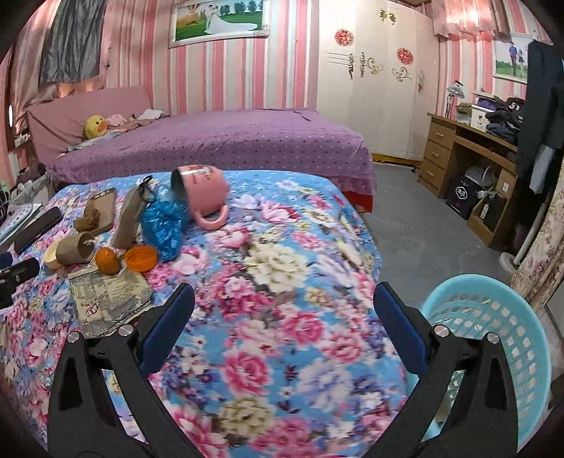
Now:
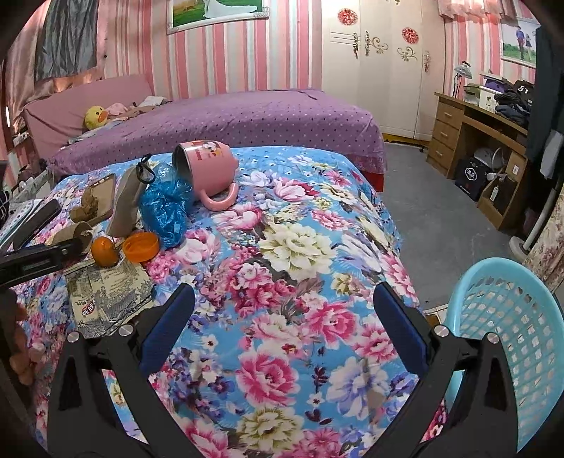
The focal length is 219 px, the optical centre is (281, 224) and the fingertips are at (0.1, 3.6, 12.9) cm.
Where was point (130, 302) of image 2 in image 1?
[131, 305]
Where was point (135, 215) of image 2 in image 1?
[136, 230]
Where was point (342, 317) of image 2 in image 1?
[313, 325]
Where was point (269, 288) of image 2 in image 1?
[251, 298]
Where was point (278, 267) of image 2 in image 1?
[260, 281]
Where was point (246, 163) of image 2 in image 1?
[237, 186]
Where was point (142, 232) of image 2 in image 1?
[142, 245]
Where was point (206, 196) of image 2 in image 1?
[200, 216]
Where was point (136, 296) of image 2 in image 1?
[137, 300]
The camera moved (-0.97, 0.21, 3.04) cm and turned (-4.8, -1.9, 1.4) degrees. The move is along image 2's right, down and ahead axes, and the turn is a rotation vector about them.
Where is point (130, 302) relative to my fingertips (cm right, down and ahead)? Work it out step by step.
Same point in image 1: (131, 305)
Lens distortion: too large to triangulate
Depth by eye ≈ 13.7 cm
Right of the camera ≈ -12.2 cm
Down from the camera ≈ 6.3 cm
From the fingertips = (right, down, depth) - fingertips = (-12.2, 6.3, 13.7) - (0.1, 3.6, 12.9) = (-12.3, 2.7, 0.8) cm
Between the fingers? no
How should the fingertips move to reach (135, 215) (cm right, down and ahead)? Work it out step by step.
Same point in image 1: (136, 230)
Lens distortion: too large to triangulate
Depth by eye ≈ 21.1 cm
Right of the camera ≈ -16.8 cm
Down from the camera ≈ -1.0 cm
From the fingertips = (right, down, depth) - fingertips = (-16.8, -1.0, 21.1) - (0.1, 3.6, 12.9) = (-16.9, -4.6, 8.2) cm
Between the fingers? no
